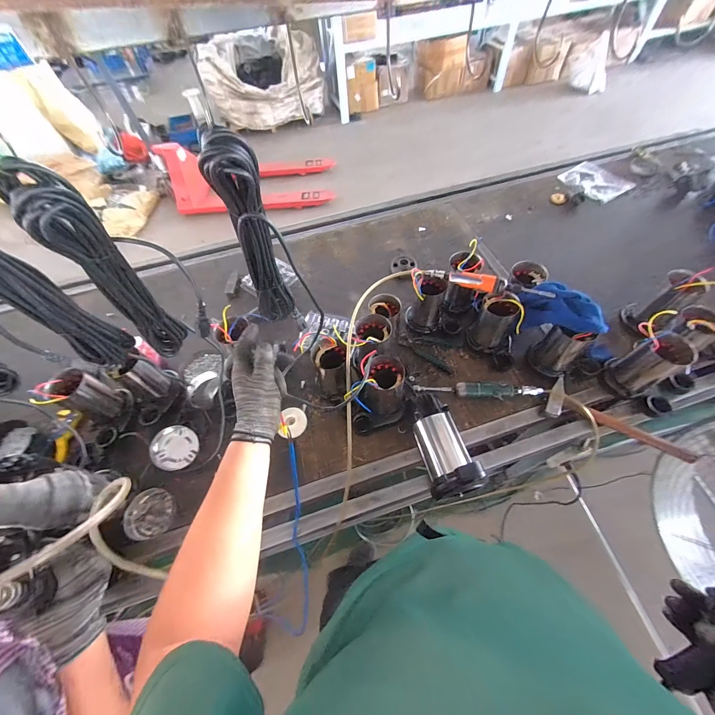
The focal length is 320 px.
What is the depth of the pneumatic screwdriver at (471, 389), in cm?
85.4
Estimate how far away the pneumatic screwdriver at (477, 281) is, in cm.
82.2
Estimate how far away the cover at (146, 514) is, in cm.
73.9
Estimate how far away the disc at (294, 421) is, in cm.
83.6
